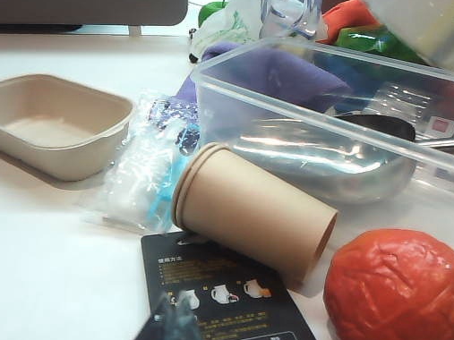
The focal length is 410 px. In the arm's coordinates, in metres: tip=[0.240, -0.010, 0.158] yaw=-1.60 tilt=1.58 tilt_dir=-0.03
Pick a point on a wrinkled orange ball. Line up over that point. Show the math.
Wrinkled orange ball: pixel (400, 294)
Spot straight below the gripper: below the picture
Gap right in the picture ≈ 0.098 m
Gap up in the picture ≈ 0.075 m
Picture right, in the arm's axes = (cos(yaw), sin(yaw)) = (cos(-1.60), sin(-1.60)) = (-0.029, -1.000)
Picture up, in the arm's axes = (-sin(yaw), cos(yaw)) = (1.000, -0.029)
Move = gap right × picture right + gap up × picture up = 0.098 × (-0.029, -1.000) + 0.075 × (1.000, -0.029) = (0.072, -0.100) m
Target = tip + move = (0.240, -0.010) + (0.072, -0.100) = (0.312, -0.110) m
Length of the move = √(0.072² + (-0.100)²) = 0.123 m
Already lined up (within 0.02 m)? 0.123 ≥ 0.02, so no
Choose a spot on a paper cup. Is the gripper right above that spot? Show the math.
Paper cup: pixel (252, 222)
Spot straight below the gripper: below the picture
Gap right in the picture ≈ 0.033 m
Gap up in the picture ≈ 0.143 m
Picture right, in the arm's axes = (cos(yaw), sin(yaw)) = (cos(-1.60), sin(-1.60)) = (-0.029, -1.000)
Picture up, in the arm's axes = (-sin(yaw), cos(yaw)) = (1.000, -0.029)
Move = gap right × picture right + gap up × picture up = 0.033 × (-0.029, -1.000) + 0.143 × (1.000, -0.029) = (0.142, -0.037) m
Target = tip + move = (0.240, -0.010) + (0.142, -0.037) = (0.382, -0.047) m
Length of the move = √(0.142² + (-0.037)²) = 0.147 m
Lined up (within 0.02 m)? 0.147 ≥ 0.02, so no
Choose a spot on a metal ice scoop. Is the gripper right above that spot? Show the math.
Metal ice scoop: pixel (315, 157)
Spot straight below the gripper: below the picture
Gap right in the picture ≈ 0.080 m
Gap up in the picture ≈ 0.188 m
Picture right, in the arm's axes = (cos(yaw), sin(yaw)) = (cos(-1.60), sin(-1.60)) = (-0.029, -1.000)
Picture up, in the arm's axes = (-sin(yaw), cos(yaw)) = (1.000, -0.029)
Move = gap right × picture right + gap up × picture up = 0.080 × (-0.029, -1.000) + 0.188 × (1.000, -0.029) = (0.186, -0.085) m
Target = tip + move = (0.240, -0.010) + (0.186, -0.085) = (0.426, -0.095) m
Length of the move = √(0.186² + (-0.085)²) = 0.205 m
Lined up (within 0.02 m)? 0.205 ≥ 0.02, so no
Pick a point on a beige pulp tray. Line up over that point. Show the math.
Beige pulp tray: pixel (47, 123)
Spot straight below the gripper: below the picture
Gap right in the picture ≈ -0.182 m
Gap up in the picture ≈ 0.353 m
Picture right, in the arm's axes = (cos(yaw), sin(yaw)) = (cos(-1.60), sin(-1.60)) = (-0.029, -1.000)
Picture up, in the arm's axes = (-sin(yaw), cos(yaw)) = (1.000, -0.029)
Move = gap right × picture right + gap up × picture up = -0.182 × (-0.029, -1.000) + 0.353 × (1.000, -0.029) = (0.358, 0.172) m
Target = tip + move = (0.240, -0.010) + (0.358, 0.172) = (0.598, 0.162) m
Length of the move = √(0.358² + 0.172²) = 0.397 m
Already lined up (within 0.02 m)? 0.397 ≥ 0.02, so no
